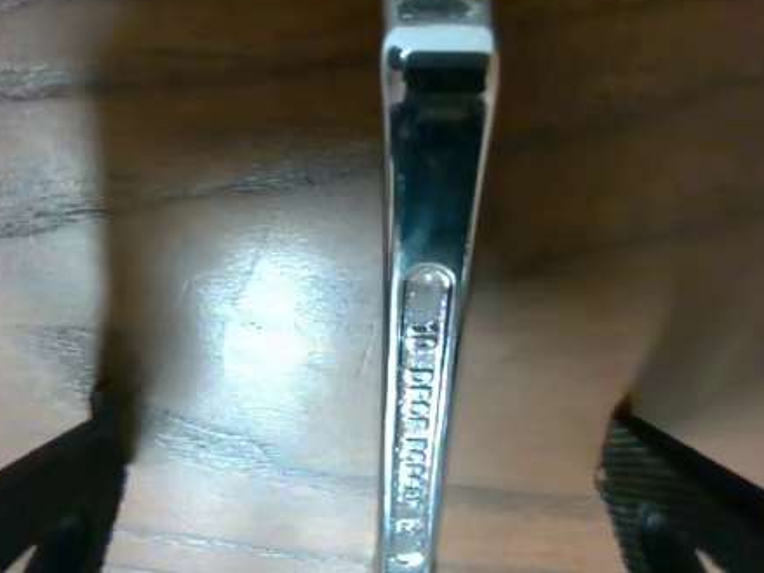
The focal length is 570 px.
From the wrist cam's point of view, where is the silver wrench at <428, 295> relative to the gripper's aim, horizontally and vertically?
right: 0.3 in / up: 1.5 in
